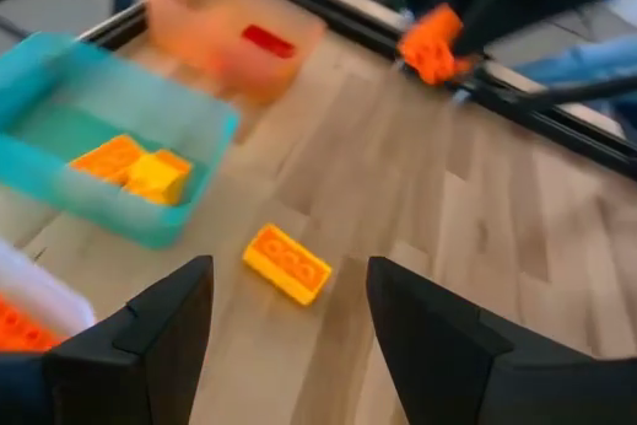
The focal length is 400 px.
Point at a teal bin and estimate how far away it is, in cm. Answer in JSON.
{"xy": [59, 97], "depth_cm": 37.6}
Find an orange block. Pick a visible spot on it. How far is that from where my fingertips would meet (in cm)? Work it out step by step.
Where the fingertips would meet: pixel (297, 277), depth: about 11.0 cm
Orange block: pixel (280, 259), depth: about 31.9 cm
Forward = object depth - fingertip depth = 31.9 - 11.0 = 20.9 cm
Right of the fingertips: about 0.6 cm
Down from the fingertips: about 2.2 cm
Distance = sqrt(forward^2 + right^2 + down^2) = sqrt(20.9^2 + 0.6^2 + 2.2^2) = 21.0 cm
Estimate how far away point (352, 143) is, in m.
0.469
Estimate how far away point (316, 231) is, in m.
0.372
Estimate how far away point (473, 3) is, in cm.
24.4
